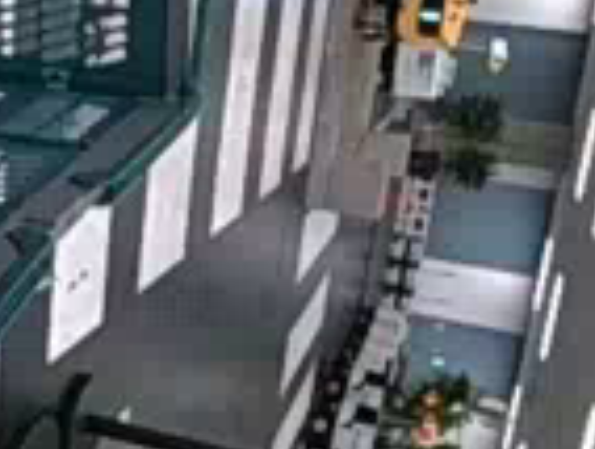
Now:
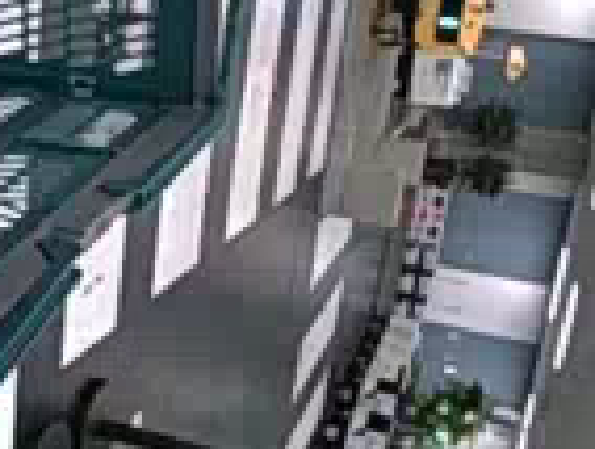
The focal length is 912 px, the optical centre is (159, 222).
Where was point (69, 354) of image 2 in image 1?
[55, 350]
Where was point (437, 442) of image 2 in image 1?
[425, 433]
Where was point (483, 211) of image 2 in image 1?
[468, 203]
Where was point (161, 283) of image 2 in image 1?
[147, 278]
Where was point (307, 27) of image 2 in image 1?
[290, 22]
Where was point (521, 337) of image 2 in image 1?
[507, 328]
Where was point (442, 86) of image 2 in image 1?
[425, 78]
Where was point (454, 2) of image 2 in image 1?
out of view
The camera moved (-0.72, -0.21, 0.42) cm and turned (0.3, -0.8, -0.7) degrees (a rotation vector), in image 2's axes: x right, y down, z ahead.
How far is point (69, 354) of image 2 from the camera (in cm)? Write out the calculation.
In image 1: (55, 350)
Lens distortion: small
Corrected for the turn = (55, 350) rotated by (-0.3, 0.8, 0.7) degrees = (66, 353)
Disparity in x = 66 - 69 = -3 px, too small to triangulate
Depth by eye ≈ 271.5 cm
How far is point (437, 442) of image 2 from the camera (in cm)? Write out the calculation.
In image 1: (425, 433)
Lens distortion: small
Corrected for the turn = (425, 433) rotated by (-0.3, 0.8, 0.7) degrees = (437, 442)
Disparity in x = 437 - 437 = 0 px, too small to triangulate
Depth by eye ≈ 1012.8 cm
